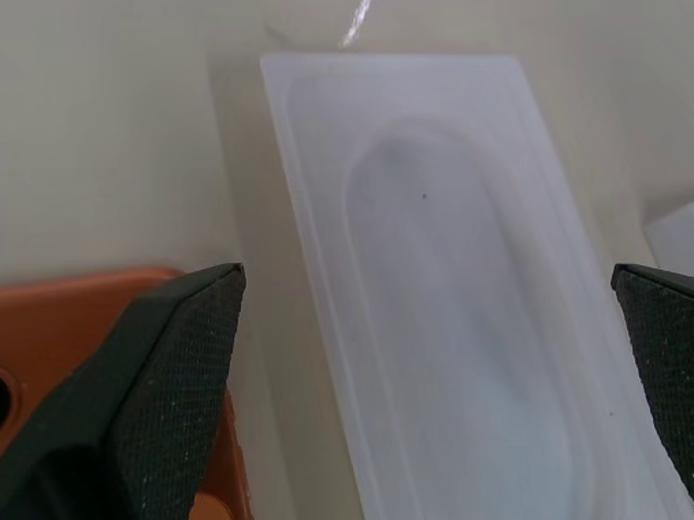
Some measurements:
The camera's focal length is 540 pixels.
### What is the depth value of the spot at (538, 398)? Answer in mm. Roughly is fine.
147 mm

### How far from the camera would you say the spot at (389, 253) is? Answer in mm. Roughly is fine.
146 mm

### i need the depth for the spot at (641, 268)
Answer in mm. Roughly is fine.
95 mm

